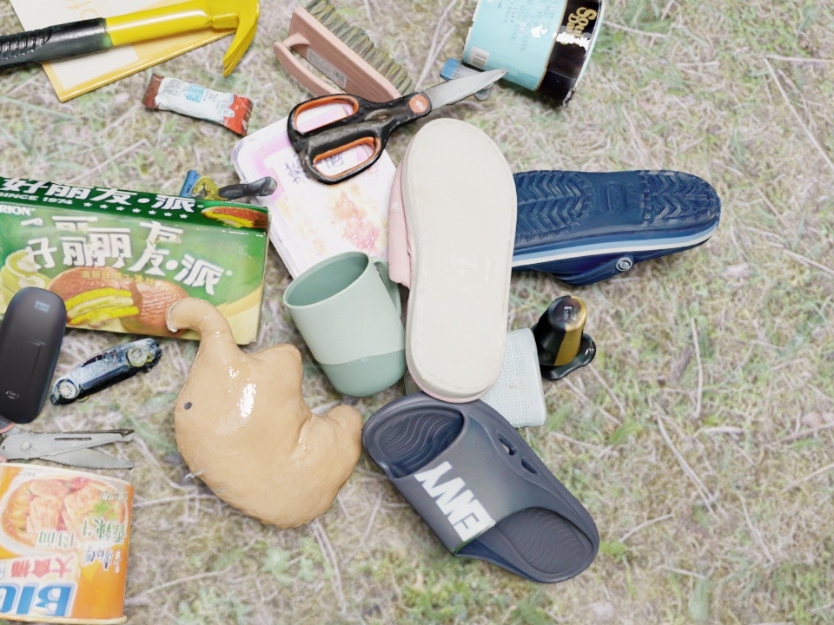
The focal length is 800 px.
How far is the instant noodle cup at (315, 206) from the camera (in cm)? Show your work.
Opposite edges: (232, 164), (395, 165)
True size ~ 15.7 cm
Size in the image = sqrt((395 - 232)**2 + (165 - 164)**2) = 163 px
Depth = focal length * true size / size in the image = 800 * 15.7 / 163 = 77.1 cm
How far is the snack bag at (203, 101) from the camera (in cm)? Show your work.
Opposite edges: (147, 88), (249, 118)
True size ~ 10.4 cm
Size in the image = sqrt((249 - 147)**2 + (118 - 88)**2) = 106 px
Depth = focal length * true size / size in the image = 800 * 10.4 / 106 = 78.5 cm
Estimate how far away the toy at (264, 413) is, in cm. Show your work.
Opposite edges: (174, 303), (319, 516)
True size ~ 22.3 cm
Size in the image = sqrt((319 - 174)**2 + (516 - 303)**2) = 258 px
Depth = focal length * true size / size in the image = 800 * 22.3 / 258 = 69.1 cm
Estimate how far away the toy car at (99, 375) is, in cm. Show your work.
Opposite edges: (49, 395), (160, 347)
True size ~ 10.9 cm
Size in the image = sqrt((160 - 49)**2 + (395 - 347)**2) = 121 px
Depth = focal length * true size / size in the image = 800 * 10.9 / 121 = 72.1 cm
